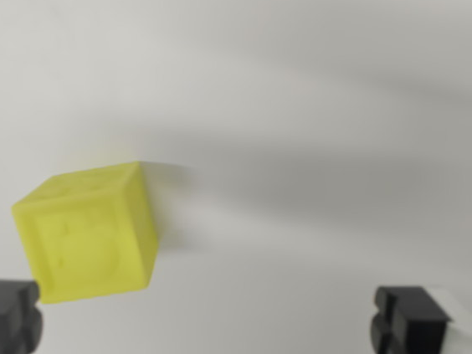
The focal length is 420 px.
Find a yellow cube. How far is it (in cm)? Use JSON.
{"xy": [85, 225], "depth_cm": 20.0}
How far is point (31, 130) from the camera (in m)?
0.239
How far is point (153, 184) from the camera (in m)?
0.248
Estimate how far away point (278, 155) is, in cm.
24.4
